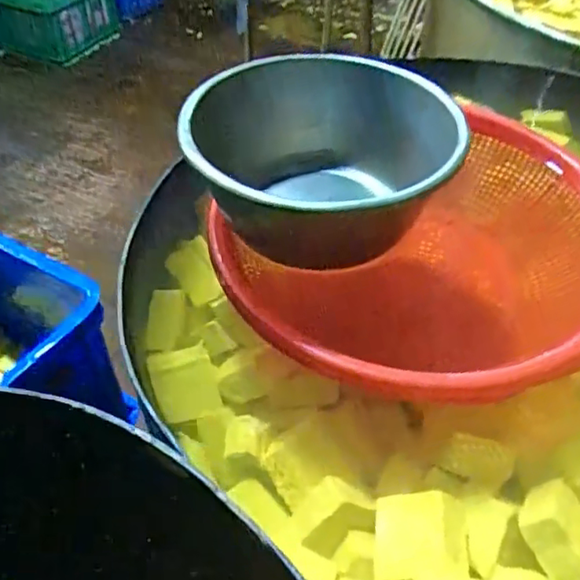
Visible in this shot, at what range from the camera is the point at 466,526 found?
371mm

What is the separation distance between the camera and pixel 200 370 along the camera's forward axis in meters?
0.44

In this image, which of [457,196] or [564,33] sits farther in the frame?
[564,33]

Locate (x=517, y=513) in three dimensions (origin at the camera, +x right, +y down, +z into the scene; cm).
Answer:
(14.0, 13.8, 36.7)

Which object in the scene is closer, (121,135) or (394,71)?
(394,71)

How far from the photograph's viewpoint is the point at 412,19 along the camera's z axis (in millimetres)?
2684

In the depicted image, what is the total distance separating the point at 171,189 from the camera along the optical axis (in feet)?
1.61

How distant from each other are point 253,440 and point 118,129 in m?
2.19

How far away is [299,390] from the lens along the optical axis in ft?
1.45

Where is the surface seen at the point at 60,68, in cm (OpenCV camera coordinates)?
(-99.8, -96.1, 258.7)

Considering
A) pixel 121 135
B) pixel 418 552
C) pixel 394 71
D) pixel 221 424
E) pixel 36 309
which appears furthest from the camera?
pixel 121 135

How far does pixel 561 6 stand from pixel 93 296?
95.7 centimetres

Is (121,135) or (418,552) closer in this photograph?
(418,552)

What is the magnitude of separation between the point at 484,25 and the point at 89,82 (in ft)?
5.95

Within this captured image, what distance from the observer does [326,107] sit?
479mm

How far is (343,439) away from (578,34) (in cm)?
93.8

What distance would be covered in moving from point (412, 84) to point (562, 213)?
0.17 metres

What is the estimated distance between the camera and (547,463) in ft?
1.30

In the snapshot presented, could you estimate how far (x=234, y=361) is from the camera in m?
0.45

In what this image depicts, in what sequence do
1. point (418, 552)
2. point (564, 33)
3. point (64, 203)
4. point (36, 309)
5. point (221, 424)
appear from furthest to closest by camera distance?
1. point (64, 203)
2. point (564, 33)
3. point (36, 309)
4. point (221, 424)
5. point (418, 552)

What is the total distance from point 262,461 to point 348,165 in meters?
0.25

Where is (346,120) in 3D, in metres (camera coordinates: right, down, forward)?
(0.046, -0.137, 0.481)

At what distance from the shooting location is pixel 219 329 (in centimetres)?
45.9
